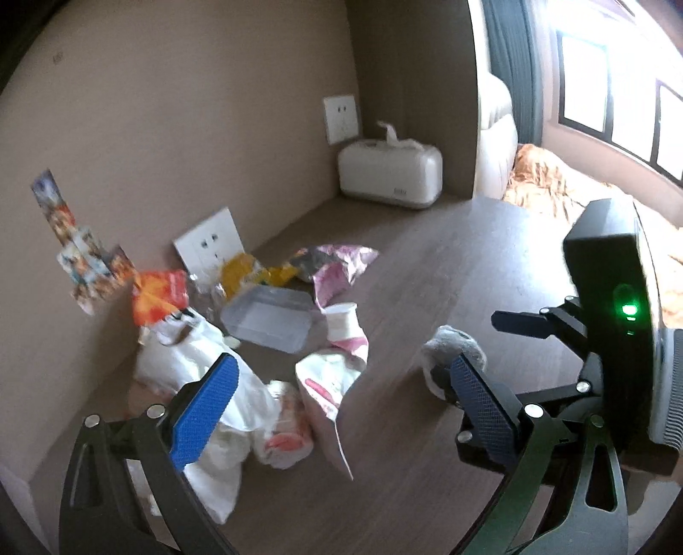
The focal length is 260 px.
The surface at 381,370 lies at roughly 21 centimeters from the camera.
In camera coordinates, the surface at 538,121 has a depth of 135 centimeters.
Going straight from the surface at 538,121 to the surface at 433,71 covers 204 centimeters.
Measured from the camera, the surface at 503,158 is 76 centimeters away.
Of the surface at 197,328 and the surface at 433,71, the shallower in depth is the surface at 197,328.
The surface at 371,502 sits 13 centimeters from the camera.
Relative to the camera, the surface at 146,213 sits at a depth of 22 centimeters.
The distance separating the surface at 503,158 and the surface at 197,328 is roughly 106 centimeters.
